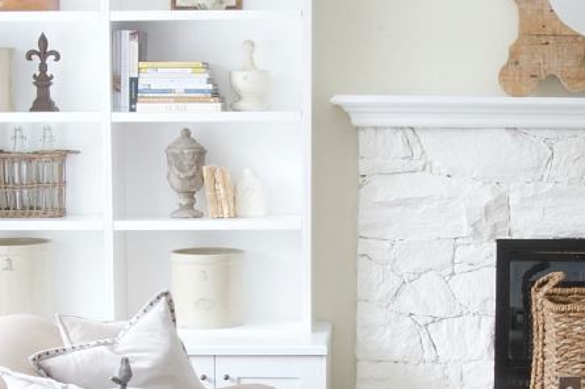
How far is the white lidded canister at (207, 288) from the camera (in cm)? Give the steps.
Opposite edges: (206, 247), (206, 329)
True size ≈ 29.1 cm
Size in the image = 329 - 247 = 82 px
Focal length ≈ 1210 px
Depth = focal length * true size / size in the image = 1210 * 29.1 / 82 = 429.4 cm
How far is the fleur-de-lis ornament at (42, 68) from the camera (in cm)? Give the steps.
Opposite edges: (43, 33), (43, 113)
True size ≈ 28.1 cm
Size in the image = 113 - 33 = 80 px
Depth = focal length * true size / size in the image = 1210 * 28.1 / 80 = 425.0 cm
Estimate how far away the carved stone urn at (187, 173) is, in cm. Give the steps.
Opposite edges: (185, 128), (185, 218)
True size ≈ 31.9 cm
Size in the image = 218 - 128 = 90 px
Depth = focal length * true size / size in the image = 1210 * 31.9 / 90 = 428.9 cm
